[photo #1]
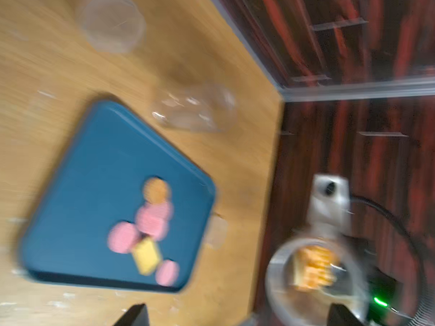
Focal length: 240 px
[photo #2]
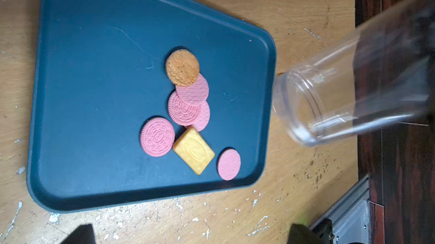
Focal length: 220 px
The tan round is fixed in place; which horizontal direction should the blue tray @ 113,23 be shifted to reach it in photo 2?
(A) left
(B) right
B
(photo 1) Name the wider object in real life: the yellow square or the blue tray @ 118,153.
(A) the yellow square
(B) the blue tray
B
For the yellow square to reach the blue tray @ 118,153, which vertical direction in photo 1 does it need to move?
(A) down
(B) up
B
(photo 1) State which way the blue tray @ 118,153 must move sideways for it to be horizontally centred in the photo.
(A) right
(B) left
A
